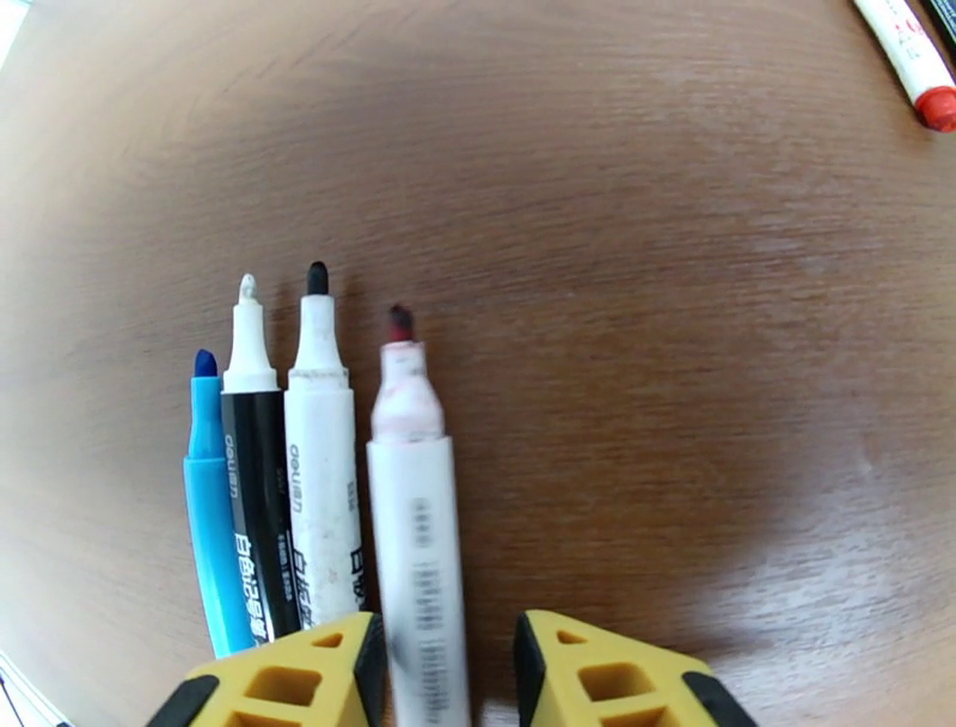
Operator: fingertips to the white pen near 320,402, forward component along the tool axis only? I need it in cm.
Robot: 2.5
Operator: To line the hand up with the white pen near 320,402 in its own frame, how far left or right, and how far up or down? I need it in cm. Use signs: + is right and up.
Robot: (-2.8, 3.7)
